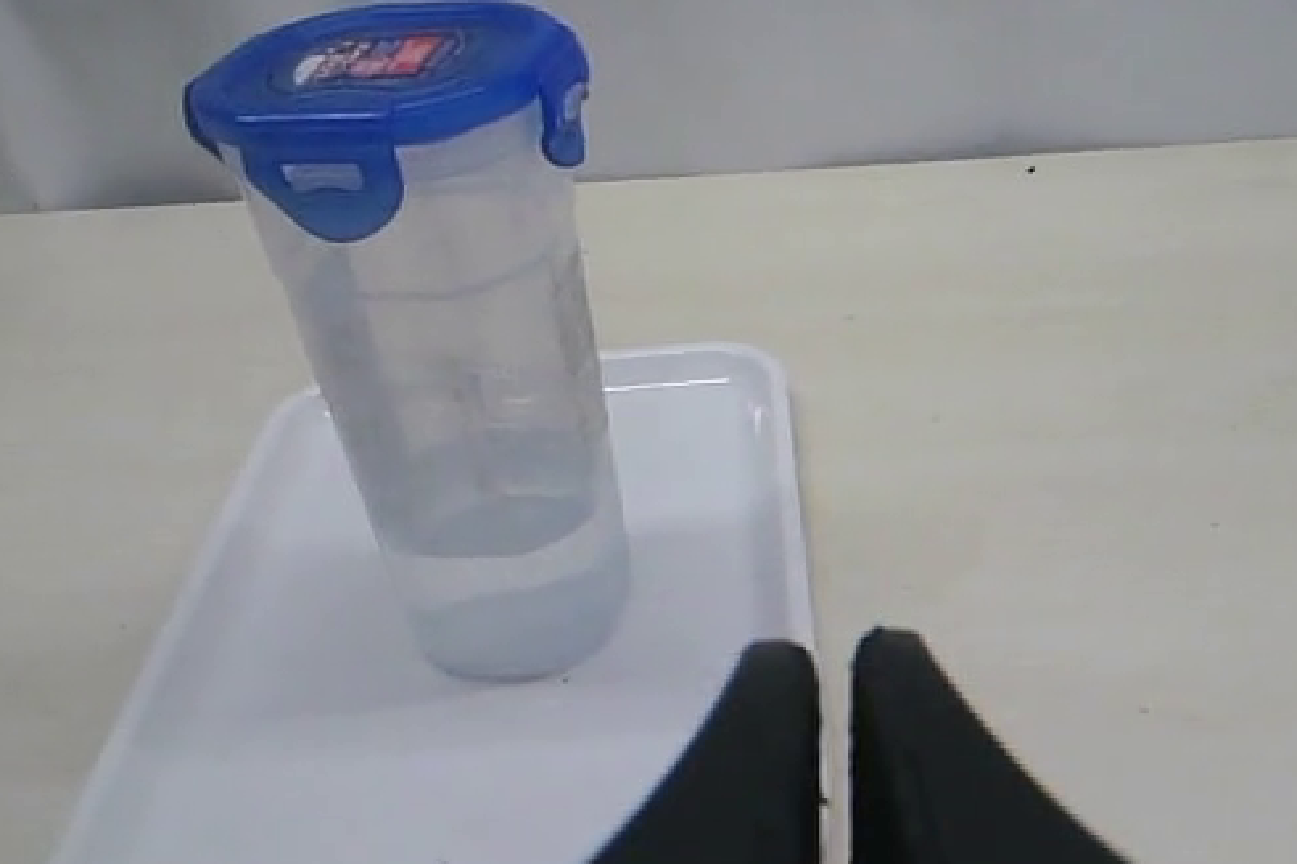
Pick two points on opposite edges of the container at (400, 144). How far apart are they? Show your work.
Real span ≈ 18.4 cm
Edge pixels: (351, 12), (617, 610)
Apparent span = √((617 - 351)² + (610 - 12)²) = 654 px
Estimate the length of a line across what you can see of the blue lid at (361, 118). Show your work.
Real span ≈ 7.9 cm
Edge pixels: (243, 159), (578, 44)
Apparent span = √((578 - 243)² + (159 - 44)²) = 354 px
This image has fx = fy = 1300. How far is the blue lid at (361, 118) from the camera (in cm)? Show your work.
Depth = focal length × real span / apparent span = 1300 × 7.9 / 354 = 29.0 cm
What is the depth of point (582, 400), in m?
0.35
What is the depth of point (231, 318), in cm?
59.6
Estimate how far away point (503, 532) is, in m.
0.35
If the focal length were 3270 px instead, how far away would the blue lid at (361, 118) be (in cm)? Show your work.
Depth = focal length × real span / apparent span = 3270 × 7.9 / 354 = 73.0 cm
